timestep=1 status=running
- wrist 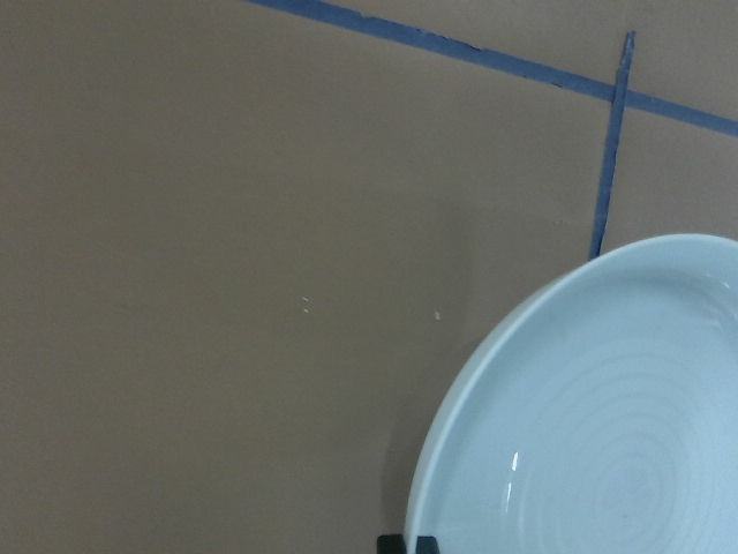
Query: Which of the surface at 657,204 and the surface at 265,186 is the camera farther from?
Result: The surface at 657,204
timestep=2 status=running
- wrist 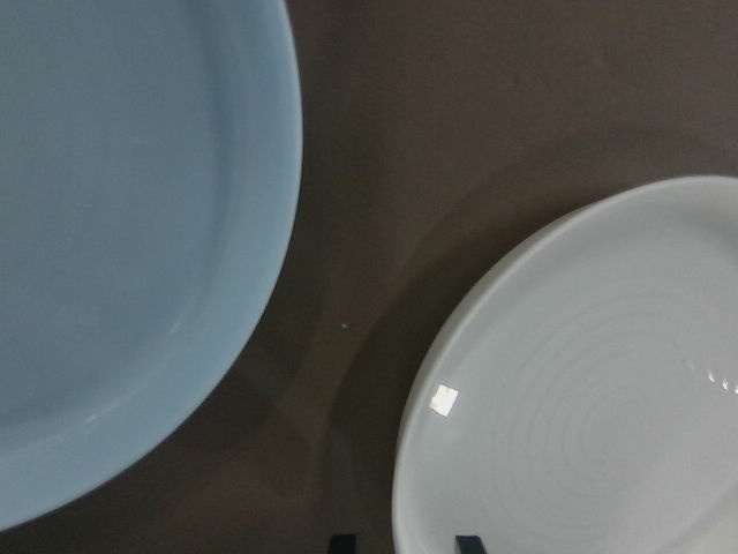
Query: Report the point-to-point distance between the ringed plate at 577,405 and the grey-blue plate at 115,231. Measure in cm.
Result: 15.1 centimetres
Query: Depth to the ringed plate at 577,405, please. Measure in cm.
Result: 18.4 centimetres
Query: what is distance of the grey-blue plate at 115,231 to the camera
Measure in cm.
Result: 12.2 centimetres
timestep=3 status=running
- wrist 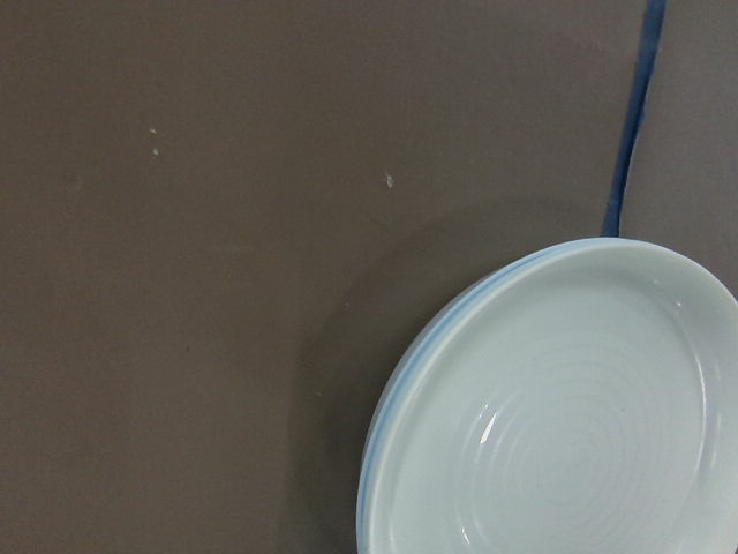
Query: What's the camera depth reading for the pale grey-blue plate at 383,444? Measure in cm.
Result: 18.1 centimetres
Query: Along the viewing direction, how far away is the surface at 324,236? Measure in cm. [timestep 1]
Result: 27.6 centimetres
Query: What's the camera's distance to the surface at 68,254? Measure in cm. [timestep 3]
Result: 15.7 centimetres
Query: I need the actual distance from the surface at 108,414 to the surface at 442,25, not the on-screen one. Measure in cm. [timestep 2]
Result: 12.8 centimetres
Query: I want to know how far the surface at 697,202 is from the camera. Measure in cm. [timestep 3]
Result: 24.0 centimetres
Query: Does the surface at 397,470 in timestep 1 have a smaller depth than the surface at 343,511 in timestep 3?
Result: No
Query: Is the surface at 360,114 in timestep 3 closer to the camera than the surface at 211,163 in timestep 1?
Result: Yes
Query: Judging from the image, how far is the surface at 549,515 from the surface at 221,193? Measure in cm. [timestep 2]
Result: 16.0 centimetres
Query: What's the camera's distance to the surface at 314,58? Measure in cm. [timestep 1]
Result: 26.7 centimetres
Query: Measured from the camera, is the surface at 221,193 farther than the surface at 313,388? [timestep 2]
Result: No
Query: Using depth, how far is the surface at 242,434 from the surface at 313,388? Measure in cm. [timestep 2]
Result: 2.4 centimetres
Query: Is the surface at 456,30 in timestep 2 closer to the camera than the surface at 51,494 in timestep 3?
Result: Yes
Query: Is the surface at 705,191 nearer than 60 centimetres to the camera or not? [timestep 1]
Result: Yes
